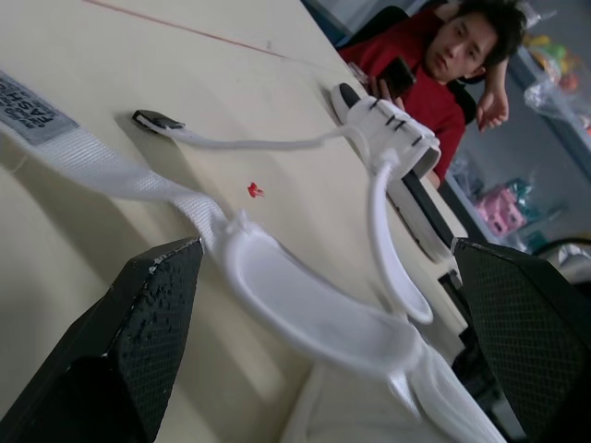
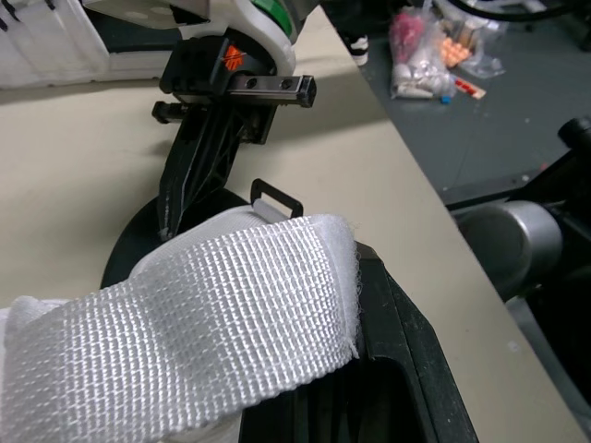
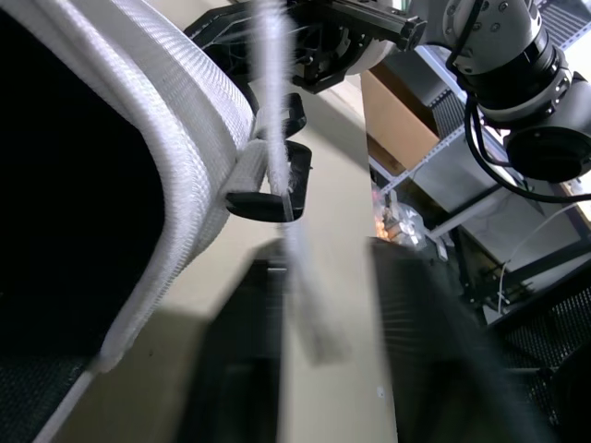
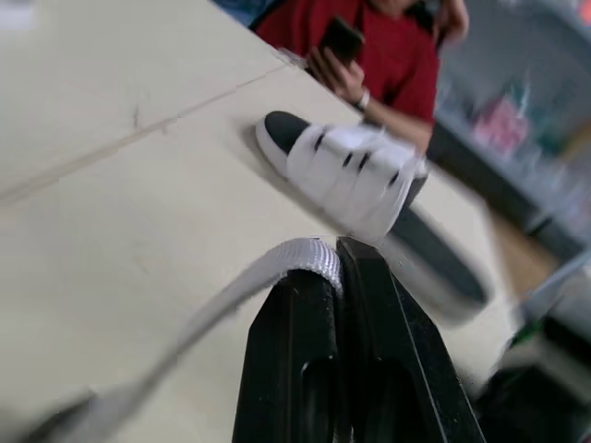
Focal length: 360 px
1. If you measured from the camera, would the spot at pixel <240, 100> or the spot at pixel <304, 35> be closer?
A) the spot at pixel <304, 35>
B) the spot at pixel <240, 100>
B
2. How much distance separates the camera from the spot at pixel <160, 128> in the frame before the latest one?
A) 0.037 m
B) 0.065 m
B
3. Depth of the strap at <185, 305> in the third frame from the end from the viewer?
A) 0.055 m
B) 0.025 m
A
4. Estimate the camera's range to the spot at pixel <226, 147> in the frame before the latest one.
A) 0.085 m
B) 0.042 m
A
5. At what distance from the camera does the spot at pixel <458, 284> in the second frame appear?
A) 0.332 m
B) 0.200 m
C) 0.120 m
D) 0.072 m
B
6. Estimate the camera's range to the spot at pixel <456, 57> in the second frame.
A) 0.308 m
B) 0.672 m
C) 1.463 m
C
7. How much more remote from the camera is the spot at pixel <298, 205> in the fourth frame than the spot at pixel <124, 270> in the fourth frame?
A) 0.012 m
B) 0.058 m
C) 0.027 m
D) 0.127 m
D
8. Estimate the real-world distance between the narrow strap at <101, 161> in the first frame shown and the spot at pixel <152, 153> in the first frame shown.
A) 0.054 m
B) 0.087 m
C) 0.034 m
C
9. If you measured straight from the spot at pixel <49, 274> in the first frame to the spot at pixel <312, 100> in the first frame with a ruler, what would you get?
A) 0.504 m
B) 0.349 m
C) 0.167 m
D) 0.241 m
B
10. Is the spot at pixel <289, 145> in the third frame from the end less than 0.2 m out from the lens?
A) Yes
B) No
B
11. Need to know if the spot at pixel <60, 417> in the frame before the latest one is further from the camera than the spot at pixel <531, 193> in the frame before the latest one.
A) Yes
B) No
B
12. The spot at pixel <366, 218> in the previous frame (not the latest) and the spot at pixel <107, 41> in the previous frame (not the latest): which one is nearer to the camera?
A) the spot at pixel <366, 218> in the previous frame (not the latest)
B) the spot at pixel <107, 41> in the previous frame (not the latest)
B
